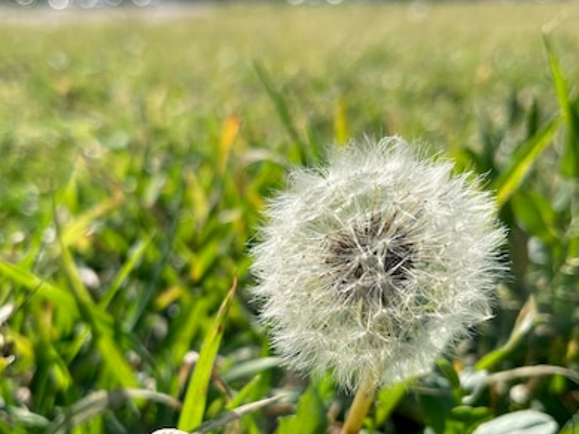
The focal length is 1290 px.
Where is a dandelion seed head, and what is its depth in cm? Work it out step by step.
Position in the image: (374, 263)
Edge pixels: (273, 341), (475, 183)
Size in pixels = √((475 - 273)² + (341 - 183)²) = 256 px
Real size ≈ 4.1 cm
Depth = focal length · real size / size in pixels = 1290 · 4.1 / 256 = 20.7 cm
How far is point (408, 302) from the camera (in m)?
0.200
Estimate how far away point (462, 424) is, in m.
0.262
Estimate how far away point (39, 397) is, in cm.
29.4
